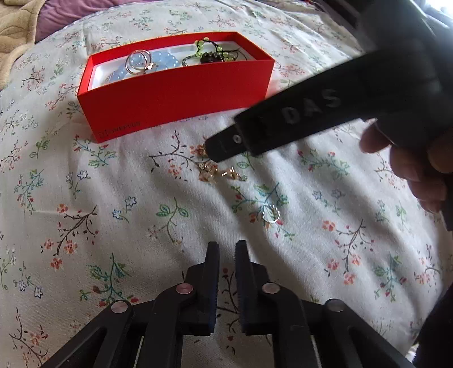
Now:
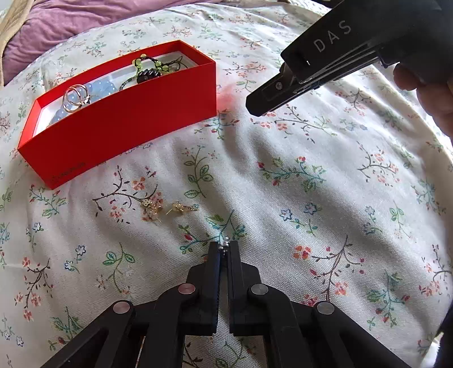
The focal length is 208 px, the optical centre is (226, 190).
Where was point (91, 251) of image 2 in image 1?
[143, 202]
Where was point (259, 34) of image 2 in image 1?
[297, 39]
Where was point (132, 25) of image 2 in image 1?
[178, 7]
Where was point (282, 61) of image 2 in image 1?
[318, 68]
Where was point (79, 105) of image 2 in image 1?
[142, 70]
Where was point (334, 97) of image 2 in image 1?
hidden
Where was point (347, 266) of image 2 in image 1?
[361, 243]
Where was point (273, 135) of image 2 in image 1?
hidden
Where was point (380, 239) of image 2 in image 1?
[387, 227]
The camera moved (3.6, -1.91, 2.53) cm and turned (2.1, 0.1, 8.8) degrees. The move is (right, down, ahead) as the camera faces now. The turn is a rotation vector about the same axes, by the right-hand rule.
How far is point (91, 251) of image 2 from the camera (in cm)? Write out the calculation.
In image 1: (143, 202)
Lens distortion: too large to triangulate
Depth ~ 11.9 cm
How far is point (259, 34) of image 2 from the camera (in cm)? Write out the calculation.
In image 1: (297, 39)
Lens distortion: too large to triangulate
Depth ~ 31.7 cm
